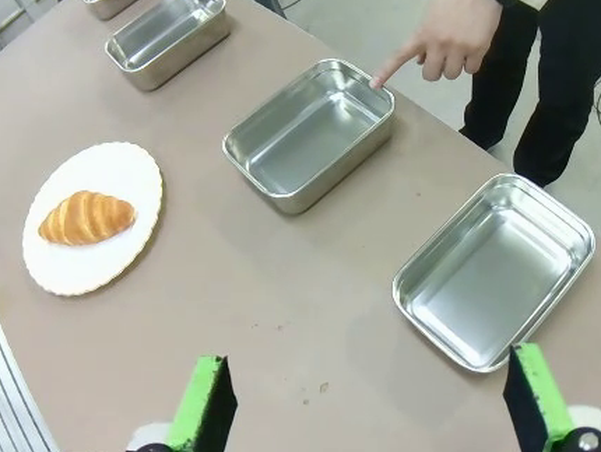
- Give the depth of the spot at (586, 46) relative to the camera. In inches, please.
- 34.7in.
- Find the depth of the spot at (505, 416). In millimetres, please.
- 418mm.
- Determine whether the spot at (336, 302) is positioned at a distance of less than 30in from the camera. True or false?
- True.
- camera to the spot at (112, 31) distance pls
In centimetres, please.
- 83.3cm.
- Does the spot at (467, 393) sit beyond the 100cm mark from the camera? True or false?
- False.
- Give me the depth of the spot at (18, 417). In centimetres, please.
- 68.5cm.
